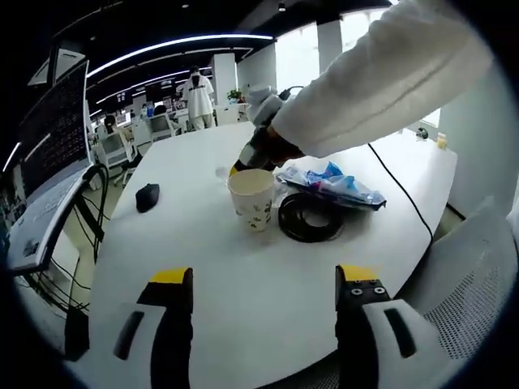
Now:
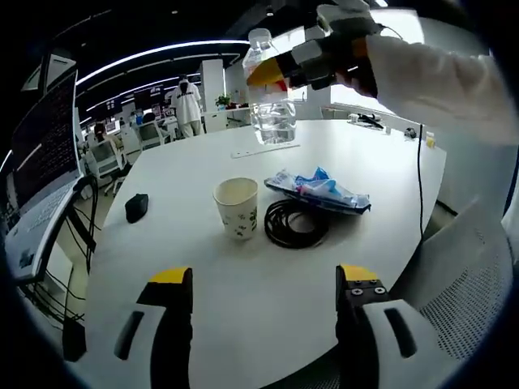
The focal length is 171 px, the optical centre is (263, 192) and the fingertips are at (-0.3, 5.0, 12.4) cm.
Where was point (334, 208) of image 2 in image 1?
[350, 204]
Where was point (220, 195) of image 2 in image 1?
[234, 185]
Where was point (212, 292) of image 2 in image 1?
[221, 285]
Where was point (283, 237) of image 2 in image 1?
[297, 230]
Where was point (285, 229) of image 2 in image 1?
[300, 223]
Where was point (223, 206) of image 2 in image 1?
[237, 196]
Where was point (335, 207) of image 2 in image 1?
[351, 203]
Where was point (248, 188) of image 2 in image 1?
[264, 179]
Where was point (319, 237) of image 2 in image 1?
[334, 231]
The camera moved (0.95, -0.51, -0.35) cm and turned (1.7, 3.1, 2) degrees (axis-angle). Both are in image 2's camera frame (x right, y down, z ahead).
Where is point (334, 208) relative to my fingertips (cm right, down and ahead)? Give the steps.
In image 1: (350, 204)
Lens distortion: small
Corrected for the turn = (350, 204) rotated by (-1.7, -3.1, -2) degrees = (339, 206)
Shift in x = 339 − 334 = 5 px, too small to triangulate
Depth ≈ 27.3 cm
Right of the camera ≈ 12.0 cm
Down from the camera ≈ 2.7 cm
Offset = (right, down, depth) − fingertips = (12.0, 2.7, 27.3) − (-0.3, 5.0, 12.4) = (12.3, -2.3, 14.9) cm
If I closed now, would that point be between the fingertips? no
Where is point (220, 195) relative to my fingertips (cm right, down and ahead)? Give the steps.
In image 1: (234, 185)
Lens distortion: small
Corrected for the turn = (234, 185) rotated by (-1.7, -3.1, -2) degrees = (224, 191)
Shift in x = 224 − 220 = 4 px, too small to triangulate
Depth ≈ 25.5 cm
Right of the camera ≈ -6.6 cm
Down from the camera ≈ 0.4 cm
Offset = (right, down, depth) − fingertips = (-6.6, 0.4, 25.5) − (-0.3, 5.0, 12.4) = (-6.3, -4.6, 13.1) cm
If I closed now, would that point be between the fingertips? no
